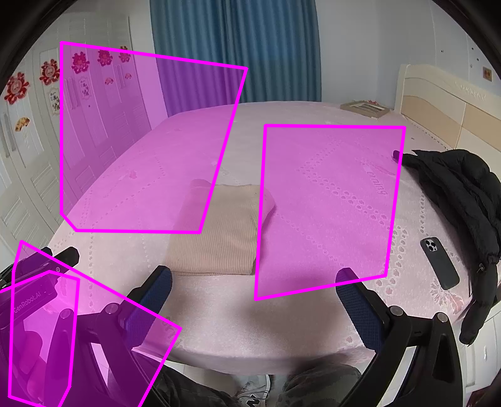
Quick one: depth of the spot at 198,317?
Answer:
I'd say 0.9 feet.
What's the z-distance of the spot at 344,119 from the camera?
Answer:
The depth is 3.4 feet.
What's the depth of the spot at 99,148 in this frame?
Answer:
It's roughly 4.5 feet from the lens.
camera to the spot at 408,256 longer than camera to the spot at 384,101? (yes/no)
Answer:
no
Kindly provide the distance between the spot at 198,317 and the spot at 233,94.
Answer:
Just about 7.3 feet.
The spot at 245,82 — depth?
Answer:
Close to 5.9 feet.
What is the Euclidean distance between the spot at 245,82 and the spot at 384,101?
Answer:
About 5.4 feet apart.
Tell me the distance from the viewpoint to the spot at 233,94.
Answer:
Somewhere near 6.2 feet.
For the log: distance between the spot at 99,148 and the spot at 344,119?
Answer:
Somewhere around 7.0 feet.
